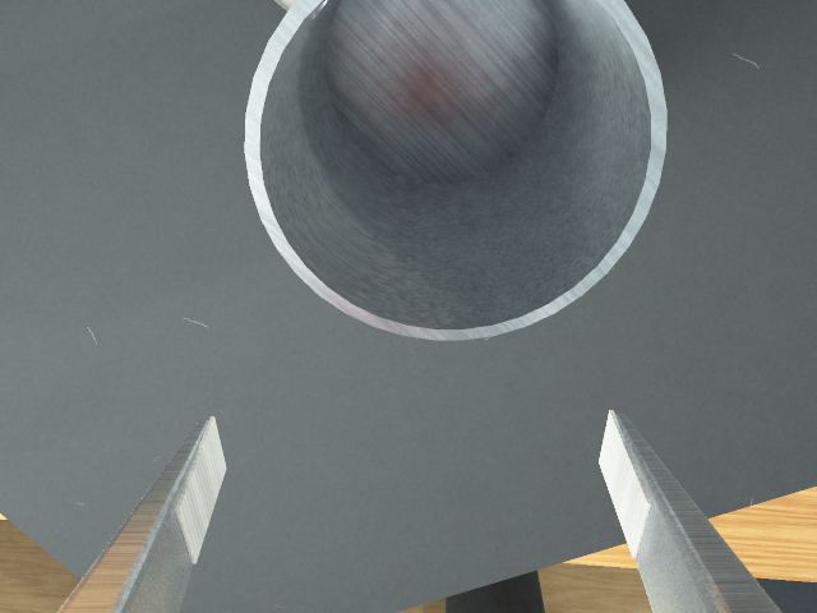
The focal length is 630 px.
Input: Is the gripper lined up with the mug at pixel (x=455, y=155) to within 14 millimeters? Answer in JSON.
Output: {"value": false}
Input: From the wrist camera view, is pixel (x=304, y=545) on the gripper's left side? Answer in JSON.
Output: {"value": true}
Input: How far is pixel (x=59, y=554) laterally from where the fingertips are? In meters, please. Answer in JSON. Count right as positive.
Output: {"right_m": -0.194}
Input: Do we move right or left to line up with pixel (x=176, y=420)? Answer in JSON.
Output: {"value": "left"}
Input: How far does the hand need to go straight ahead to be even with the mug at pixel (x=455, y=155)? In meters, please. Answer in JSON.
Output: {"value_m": 0.116}
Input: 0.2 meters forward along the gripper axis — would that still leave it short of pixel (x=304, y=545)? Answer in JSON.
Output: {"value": false}
